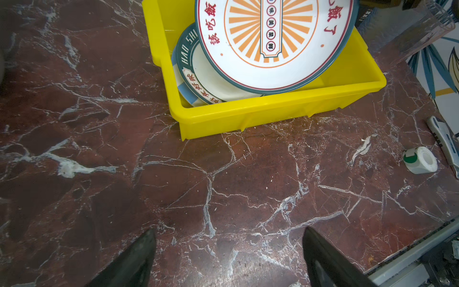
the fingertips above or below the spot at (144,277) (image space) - above
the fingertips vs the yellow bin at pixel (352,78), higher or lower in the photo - lower
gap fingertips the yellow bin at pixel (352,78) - 37.7 cm
